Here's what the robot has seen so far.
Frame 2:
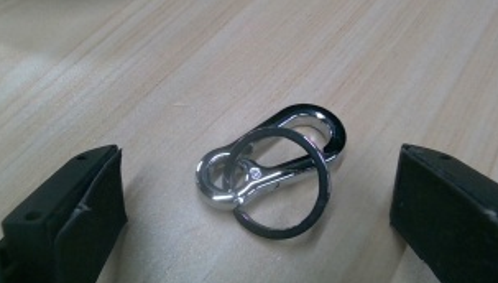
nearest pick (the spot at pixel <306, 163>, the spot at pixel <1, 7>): the spot at pixel <306, 163>
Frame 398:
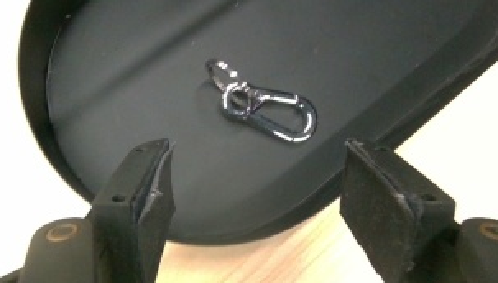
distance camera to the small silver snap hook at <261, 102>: 179 mm
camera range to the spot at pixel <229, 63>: 181 mm
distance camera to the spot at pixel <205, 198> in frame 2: 104 mm
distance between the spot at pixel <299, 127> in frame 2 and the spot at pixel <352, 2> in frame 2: 68 mm
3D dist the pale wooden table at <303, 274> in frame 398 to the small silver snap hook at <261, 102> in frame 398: 84 mm
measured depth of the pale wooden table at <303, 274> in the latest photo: 167 mm
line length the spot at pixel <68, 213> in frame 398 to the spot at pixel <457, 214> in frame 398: 191 mm
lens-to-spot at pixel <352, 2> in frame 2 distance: 151 mm
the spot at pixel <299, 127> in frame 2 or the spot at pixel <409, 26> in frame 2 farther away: the spot at pixel <409, 26> in frame 2
